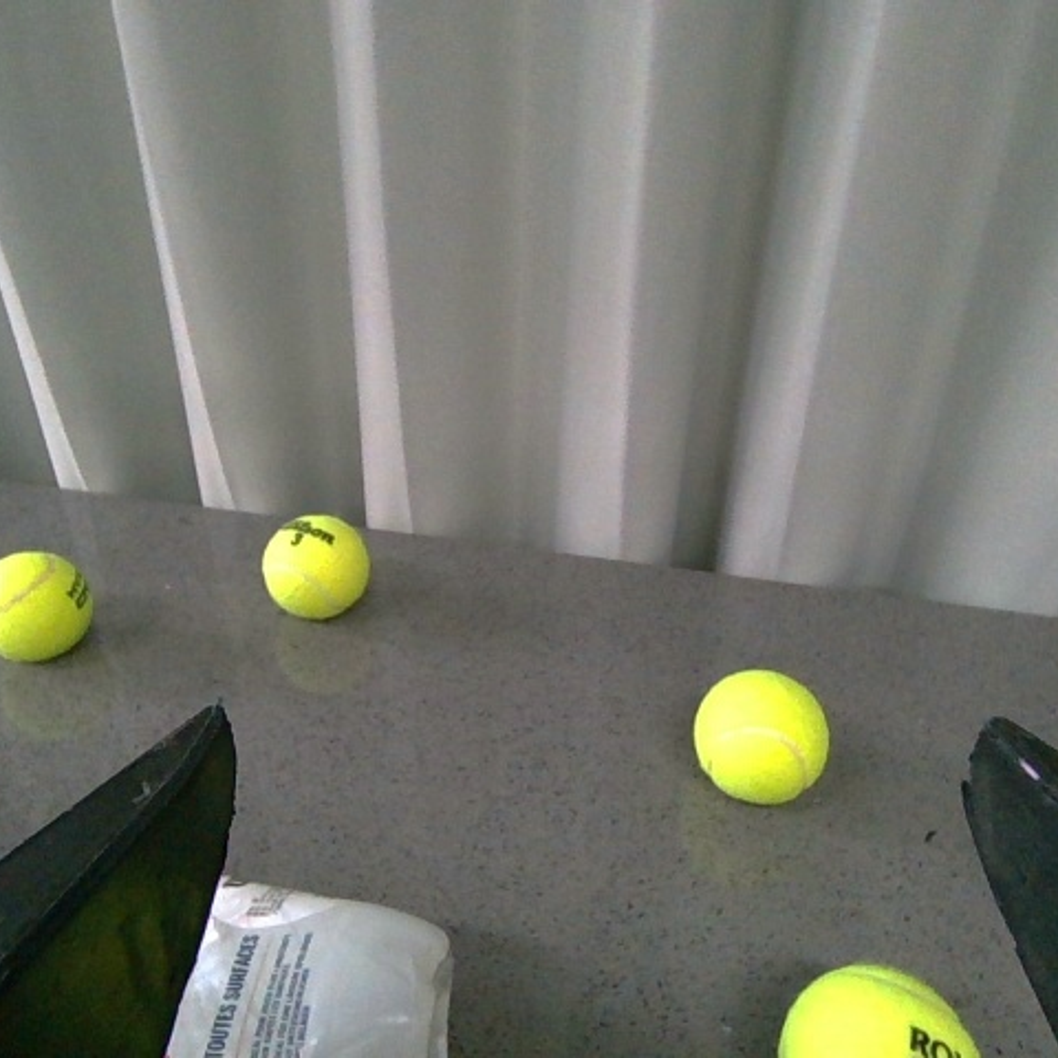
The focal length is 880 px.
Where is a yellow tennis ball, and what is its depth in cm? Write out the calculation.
Position in the image: (761, 726)
Edges: (695, 737), (827, 737)
Apparent size = 827 - 695 = 132 px
Physical size ≈ 6.5 cm
Distance from the camera = focal length × physical size / apparent size = 880 × 6.5 / 132 = 43.3 cm
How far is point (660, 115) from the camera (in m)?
0.50
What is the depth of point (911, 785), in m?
0.47
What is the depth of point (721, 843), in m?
0.44
